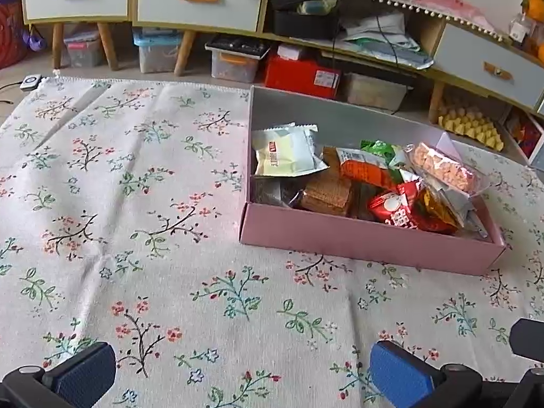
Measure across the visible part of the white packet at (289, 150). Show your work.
Actual span ~ 5.1 cm
Opposite edges: (255, 156), (315, 147)
Span in pixels = sqrt((315 - 255)**2 + (156 - 147)**2) = 61 px
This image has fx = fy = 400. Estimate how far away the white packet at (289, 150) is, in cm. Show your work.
Depth = focal length * actual span / span in pixels = 400 * 5.1 / 61 = 33.4 cm
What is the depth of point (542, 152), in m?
1.134
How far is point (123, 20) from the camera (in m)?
1.008
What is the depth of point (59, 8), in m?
0.959
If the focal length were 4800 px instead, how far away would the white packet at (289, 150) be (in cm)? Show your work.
Depth = focal length * actual span / span in pixels = 4800 * 5.1 / 61 = 401.3 cm
